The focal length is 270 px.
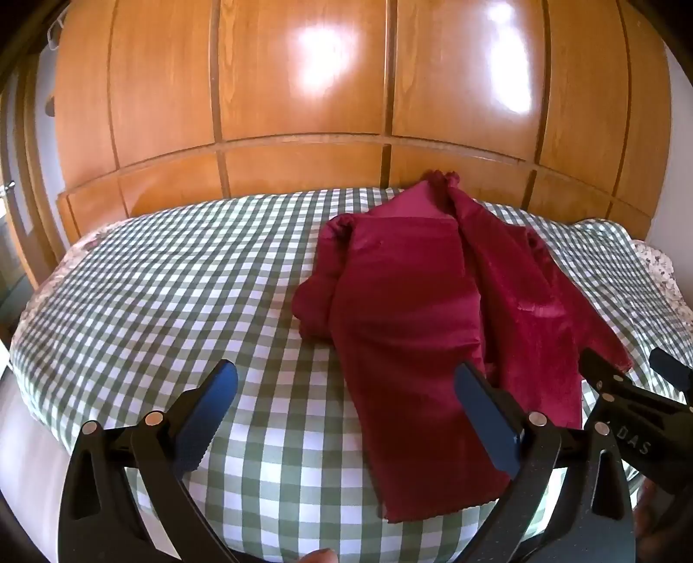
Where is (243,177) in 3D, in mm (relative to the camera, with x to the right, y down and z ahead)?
(-217, -244, 508)

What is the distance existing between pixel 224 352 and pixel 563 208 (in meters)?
0.871

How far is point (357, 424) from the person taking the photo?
18.3cm

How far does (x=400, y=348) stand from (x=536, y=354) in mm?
146

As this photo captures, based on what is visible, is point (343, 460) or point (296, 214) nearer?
point (343, 460)

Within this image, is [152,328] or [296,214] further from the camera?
[296,214]

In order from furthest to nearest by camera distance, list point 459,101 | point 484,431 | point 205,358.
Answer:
point 459,101, point 205,358, point 484,431

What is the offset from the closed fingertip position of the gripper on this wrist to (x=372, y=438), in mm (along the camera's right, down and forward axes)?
(18, 59, 22)

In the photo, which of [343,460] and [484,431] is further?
[343,460]

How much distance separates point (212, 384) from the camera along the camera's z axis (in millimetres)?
82

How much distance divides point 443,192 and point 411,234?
0.176 m

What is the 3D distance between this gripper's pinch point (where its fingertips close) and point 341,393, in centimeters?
8.7

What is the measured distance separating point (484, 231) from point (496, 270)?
0.325ft

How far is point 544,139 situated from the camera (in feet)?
1.460

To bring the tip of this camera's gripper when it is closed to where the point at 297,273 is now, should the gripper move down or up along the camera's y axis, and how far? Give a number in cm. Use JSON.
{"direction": "up", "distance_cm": 5.7}

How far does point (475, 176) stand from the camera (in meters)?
0.529

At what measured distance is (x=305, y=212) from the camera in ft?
1.509

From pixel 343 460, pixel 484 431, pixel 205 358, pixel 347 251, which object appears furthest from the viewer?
pixel 347 251

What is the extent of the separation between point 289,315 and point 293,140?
1.276 feet

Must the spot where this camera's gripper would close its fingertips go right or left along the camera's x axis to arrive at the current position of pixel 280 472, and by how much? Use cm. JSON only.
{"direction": "left", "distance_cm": 4.5}

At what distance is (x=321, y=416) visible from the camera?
0.613 ft

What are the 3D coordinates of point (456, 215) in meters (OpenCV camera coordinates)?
(0.186, -0.126, 0.405)

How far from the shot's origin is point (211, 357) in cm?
22.3

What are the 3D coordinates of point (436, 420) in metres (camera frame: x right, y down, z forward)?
(0.060, 0.084, 0.152)

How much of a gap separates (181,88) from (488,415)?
667mm

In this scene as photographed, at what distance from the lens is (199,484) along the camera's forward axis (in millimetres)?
132

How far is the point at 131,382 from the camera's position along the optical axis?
0.614 feet
